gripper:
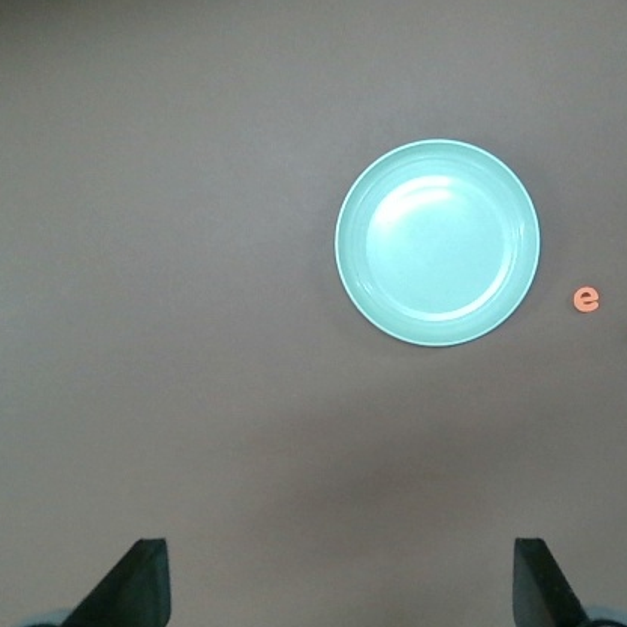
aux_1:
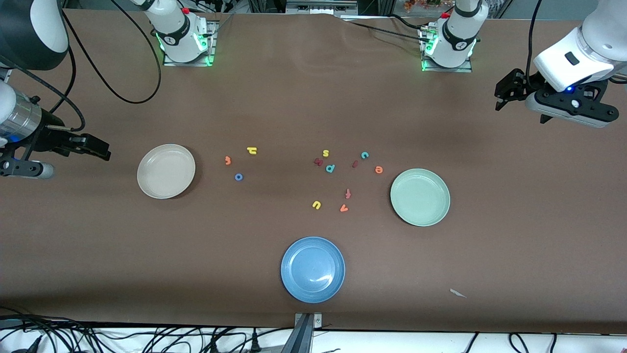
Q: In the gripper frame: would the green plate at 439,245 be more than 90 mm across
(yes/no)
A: yes
